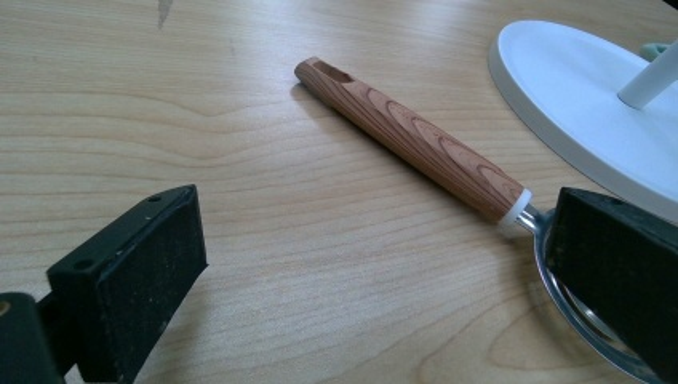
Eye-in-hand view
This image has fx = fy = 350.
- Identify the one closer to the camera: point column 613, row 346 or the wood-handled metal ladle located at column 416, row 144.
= point column 613, row 346
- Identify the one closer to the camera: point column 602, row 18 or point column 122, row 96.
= point column 122, row 96
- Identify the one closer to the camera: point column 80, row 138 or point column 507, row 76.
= point column 80, row 138
